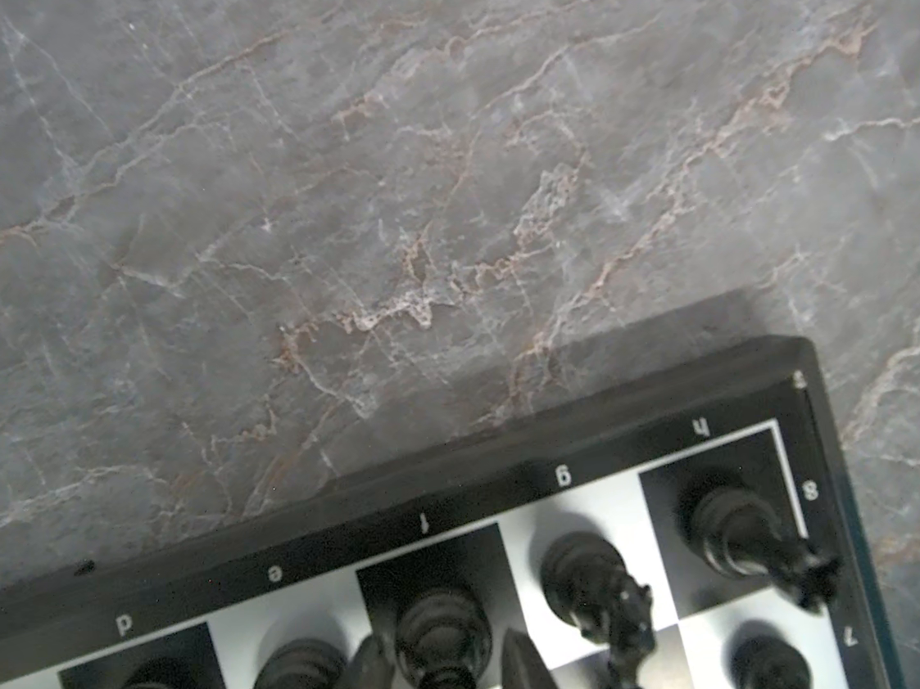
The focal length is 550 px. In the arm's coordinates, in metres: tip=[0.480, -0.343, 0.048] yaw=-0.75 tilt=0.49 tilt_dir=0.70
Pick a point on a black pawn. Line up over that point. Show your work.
Black pawn: pixel (773, 678)
Spot straight below the gripper: (440, 625)
Offset right in the image ≈ 0.070 m
Offset up in the image ≈ -0.013 m
Image right, in the arm's axes = (cos(yaw), sin(yaw)) = (cos(-0.75), sin(-0.75)) = (0.732, -0.682)
Image up, in the arm's axes = (-sin(yaw), cos(yaw)) = (0.682, 0.732)
Move = offset right × image right + offset up × image up = 0.070 × (0.732, -0.682) + (-0.013) × (0.682, 0.732) = (0.042, -0.057) m
Goal = tip + move = (0.480, -0.343) + (0.042, -0.057) = (0.522, -0.400) m
Length of the move = √(0.042² + (-0.057)²) = 0.071 m
Lined up already (within 0.02 m)? 0.071 ≥ 0.02, so no
